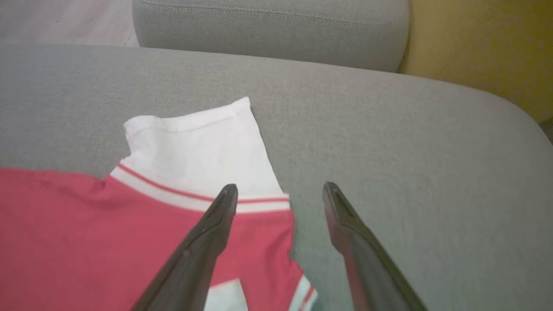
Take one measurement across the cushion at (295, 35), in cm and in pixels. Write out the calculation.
True size: about 53.4 cm
Edges: (137, 35), (407, 35)
Size in pixels = 407 - 137 = 270 px
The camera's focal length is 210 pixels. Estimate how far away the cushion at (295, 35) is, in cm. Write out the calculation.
Distance from the camera = focal length * true size / size in pixels = 210 * 53.4 / 270 = 41.5 cm
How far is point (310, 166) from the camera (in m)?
0.21
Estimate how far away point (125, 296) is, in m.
0.16
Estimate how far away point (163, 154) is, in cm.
21.1
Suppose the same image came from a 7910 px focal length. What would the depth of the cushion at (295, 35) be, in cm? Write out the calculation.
Distance from the camera = focal length * true size / size in pixels = 7910 * 53.4 / 270 = 1564.4 cm
